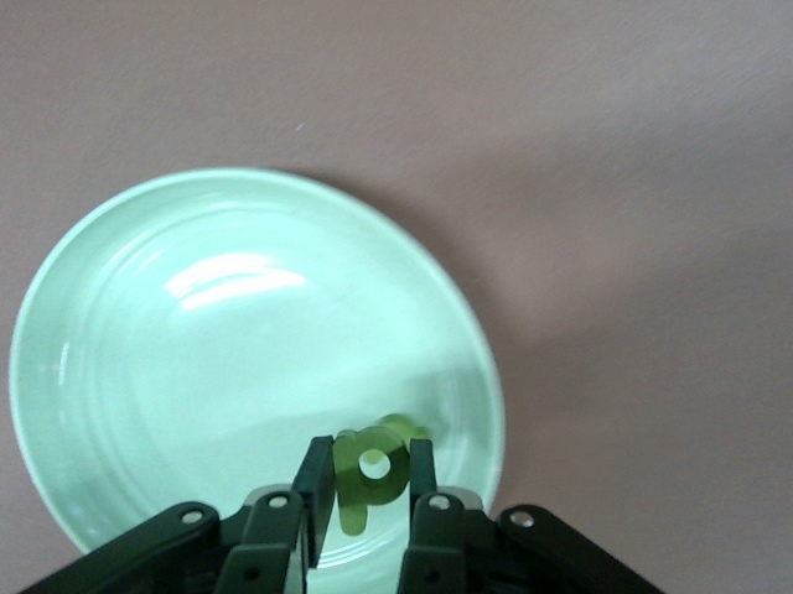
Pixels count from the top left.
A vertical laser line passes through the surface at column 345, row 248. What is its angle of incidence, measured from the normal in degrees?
24 deg
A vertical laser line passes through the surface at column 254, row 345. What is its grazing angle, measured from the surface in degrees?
90 deg
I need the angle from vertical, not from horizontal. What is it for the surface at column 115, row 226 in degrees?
29 deg
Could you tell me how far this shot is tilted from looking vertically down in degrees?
13 deg
